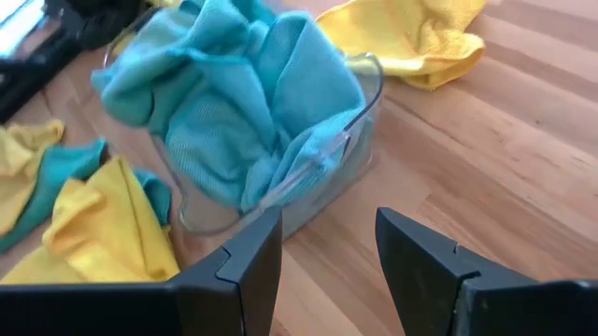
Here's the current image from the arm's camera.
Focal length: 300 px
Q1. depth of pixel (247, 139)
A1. 240 millimeters

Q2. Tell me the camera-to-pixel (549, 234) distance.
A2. 222 millimeters

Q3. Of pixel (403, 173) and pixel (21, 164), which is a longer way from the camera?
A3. Pixel (21, 164)

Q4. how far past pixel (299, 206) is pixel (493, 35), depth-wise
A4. 59 millimeters

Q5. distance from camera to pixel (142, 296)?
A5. 34 millimeters

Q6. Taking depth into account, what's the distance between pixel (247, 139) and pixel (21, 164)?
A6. 340 millimeters

